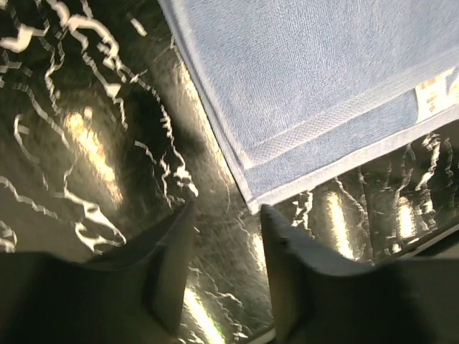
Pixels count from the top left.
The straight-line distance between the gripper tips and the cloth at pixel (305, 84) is 11.3 cm.
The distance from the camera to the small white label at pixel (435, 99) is 24.2 cm.
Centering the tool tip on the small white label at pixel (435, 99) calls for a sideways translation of 18.1 cm right.
